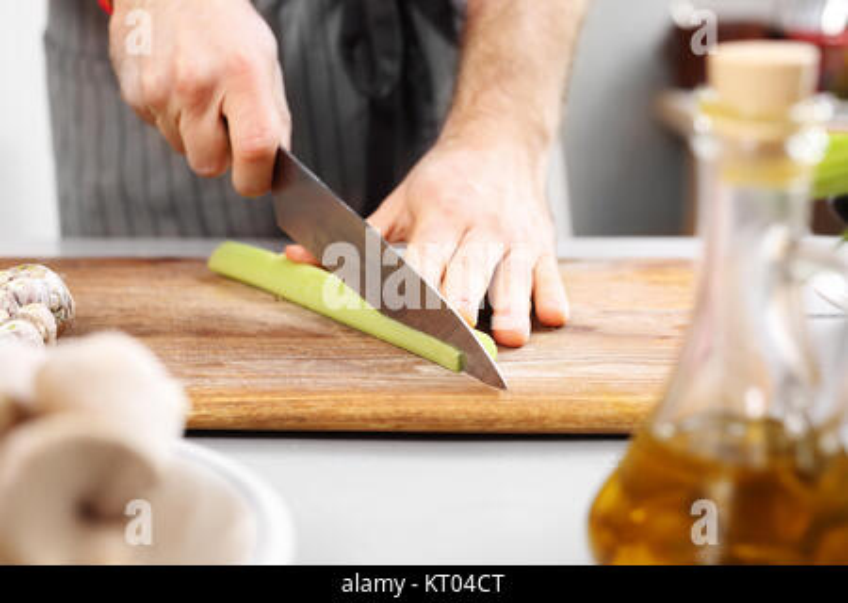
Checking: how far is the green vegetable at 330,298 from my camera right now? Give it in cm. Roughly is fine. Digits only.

98

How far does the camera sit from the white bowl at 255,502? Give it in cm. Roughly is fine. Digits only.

61

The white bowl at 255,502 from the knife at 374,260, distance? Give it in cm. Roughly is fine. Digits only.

32

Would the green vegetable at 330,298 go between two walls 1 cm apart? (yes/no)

no

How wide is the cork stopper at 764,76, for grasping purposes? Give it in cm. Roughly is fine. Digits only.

3

